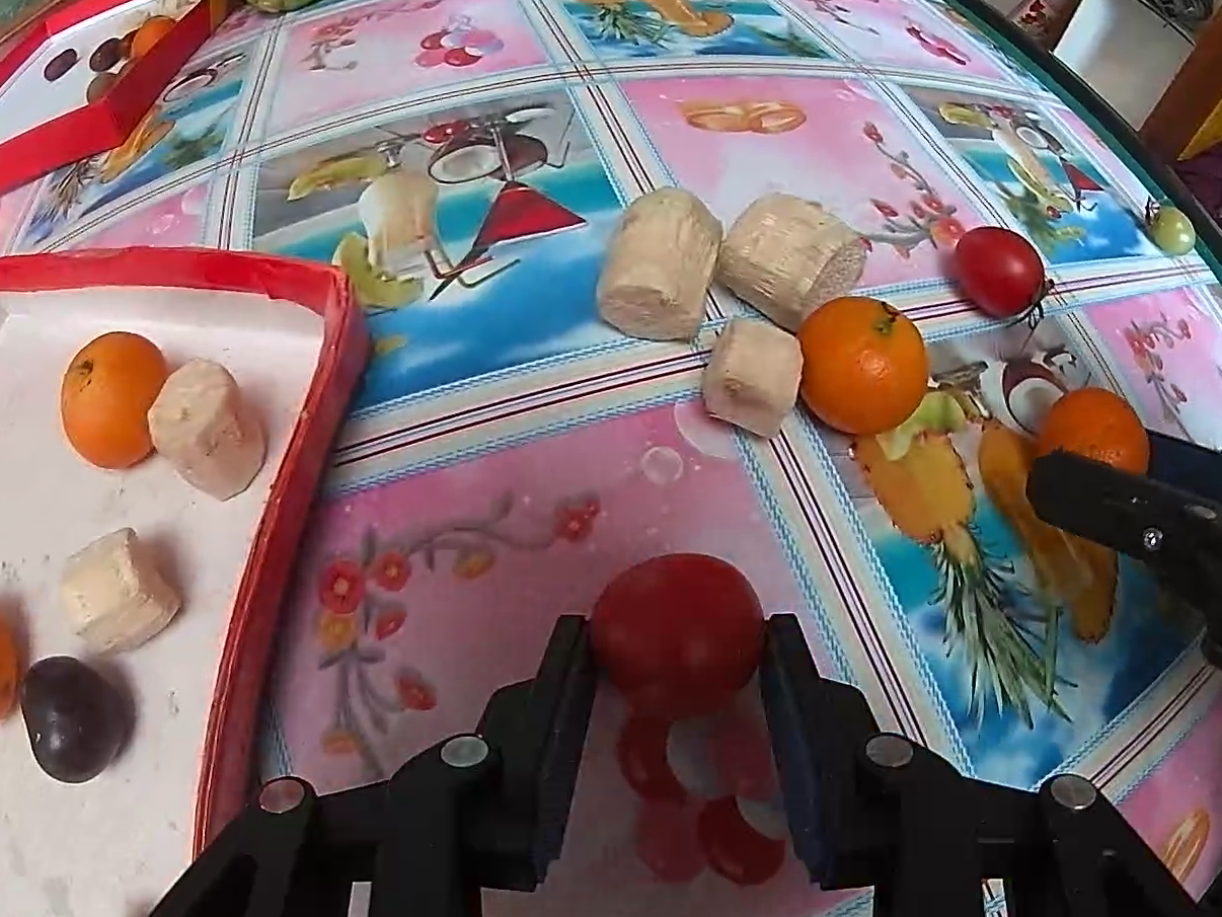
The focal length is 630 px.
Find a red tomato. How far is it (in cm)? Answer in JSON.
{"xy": [675, 627], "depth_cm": 10.4}
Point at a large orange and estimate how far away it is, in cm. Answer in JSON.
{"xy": [866, 371], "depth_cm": 14.0}
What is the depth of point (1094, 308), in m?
0.208
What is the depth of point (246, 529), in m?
0.122
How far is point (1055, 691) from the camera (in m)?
0.134
